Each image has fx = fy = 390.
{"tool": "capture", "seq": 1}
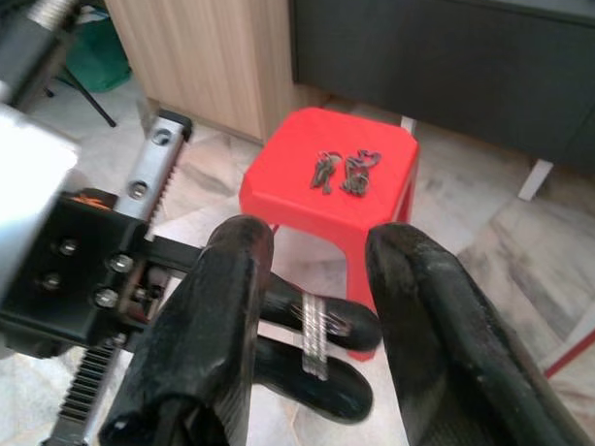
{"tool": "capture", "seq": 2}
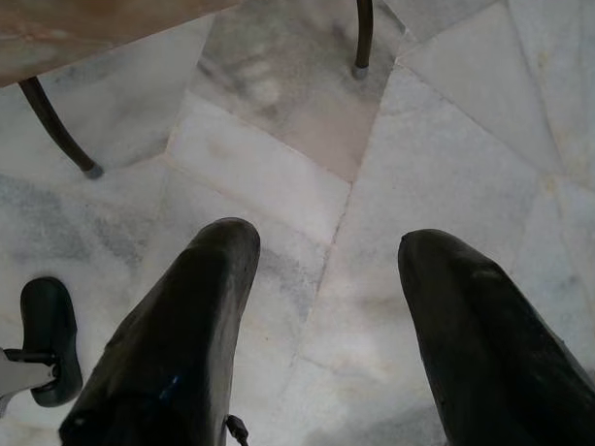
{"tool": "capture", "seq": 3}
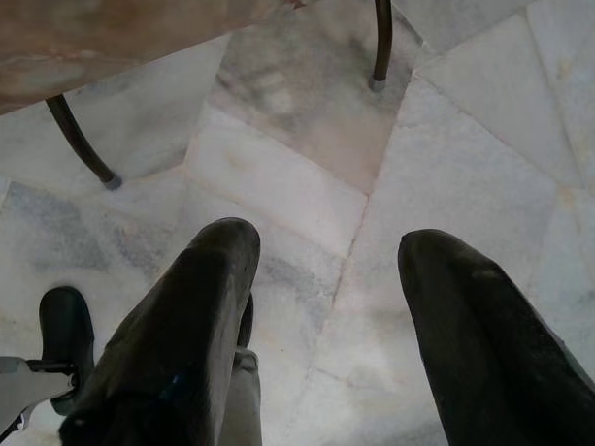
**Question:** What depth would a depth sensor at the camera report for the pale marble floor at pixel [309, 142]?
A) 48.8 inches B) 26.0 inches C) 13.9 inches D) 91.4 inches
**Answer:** B

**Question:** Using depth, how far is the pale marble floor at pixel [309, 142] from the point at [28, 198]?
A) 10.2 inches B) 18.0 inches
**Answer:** B

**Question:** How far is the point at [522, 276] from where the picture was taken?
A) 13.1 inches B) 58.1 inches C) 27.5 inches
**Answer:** C

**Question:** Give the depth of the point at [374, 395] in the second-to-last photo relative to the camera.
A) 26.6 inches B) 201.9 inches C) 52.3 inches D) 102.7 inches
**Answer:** A

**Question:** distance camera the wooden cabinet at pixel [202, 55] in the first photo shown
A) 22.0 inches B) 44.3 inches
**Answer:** B

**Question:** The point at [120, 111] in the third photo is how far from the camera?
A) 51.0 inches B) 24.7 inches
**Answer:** B

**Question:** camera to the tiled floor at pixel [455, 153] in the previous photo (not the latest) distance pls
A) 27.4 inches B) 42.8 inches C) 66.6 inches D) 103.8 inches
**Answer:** A

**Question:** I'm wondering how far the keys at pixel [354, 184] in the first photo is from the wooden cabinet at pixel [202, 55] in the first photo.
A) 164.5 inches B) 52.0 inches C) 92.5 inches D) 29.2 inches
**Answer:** D

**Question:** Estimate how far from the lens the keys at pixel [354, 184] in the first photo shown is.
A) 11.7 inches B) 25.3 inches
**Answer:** B

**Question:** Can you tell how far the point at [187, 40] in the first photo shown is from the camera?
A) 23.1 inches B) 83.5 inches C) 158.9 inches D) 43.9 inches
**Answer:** D

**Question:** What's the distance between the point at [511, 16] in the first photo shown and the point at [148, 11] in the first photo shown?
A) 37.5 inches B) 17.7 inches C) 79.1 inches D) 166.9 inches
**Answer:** A

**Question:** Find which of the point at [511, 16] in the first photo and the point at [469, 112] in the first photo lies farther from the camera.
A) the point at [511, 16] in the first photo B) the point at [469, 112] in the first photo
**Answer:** B

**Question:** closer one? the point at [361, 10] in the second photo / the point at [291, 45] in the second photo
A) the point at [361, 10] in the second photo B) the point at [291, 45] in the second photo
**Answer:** A

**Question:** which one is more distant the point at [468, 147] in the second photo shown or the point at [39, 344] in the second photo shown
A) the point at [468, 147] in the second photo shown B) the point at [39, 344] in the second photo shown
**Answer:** A

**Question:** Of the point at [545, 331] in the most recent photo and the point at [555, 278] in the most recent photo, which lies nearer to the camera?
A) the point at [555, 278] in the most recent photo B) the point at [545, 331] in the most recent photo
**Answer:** B

